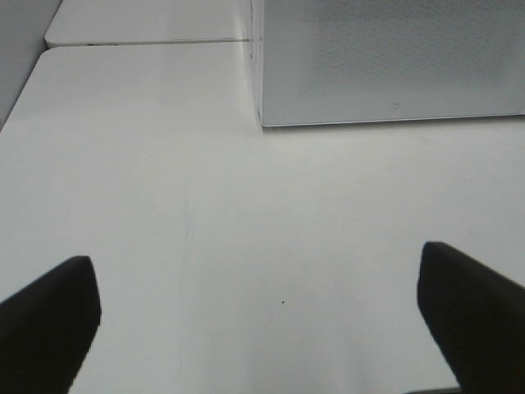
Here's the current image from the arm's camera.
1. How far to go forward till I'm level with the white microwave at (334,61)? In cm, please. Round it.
38
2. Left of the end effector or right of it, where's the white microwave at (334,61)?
right
